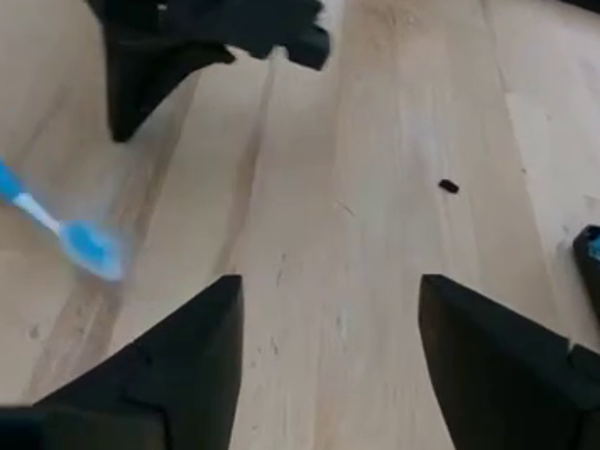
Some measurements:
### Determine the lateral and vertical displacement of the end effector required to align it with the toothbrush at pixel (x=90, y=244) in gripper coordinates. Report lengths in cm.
Left: 10.0 centimetres, then down: 5.3 centimetres.

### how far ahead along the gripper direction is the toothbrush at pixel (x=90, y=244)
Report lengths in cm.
13.7 centimetres.

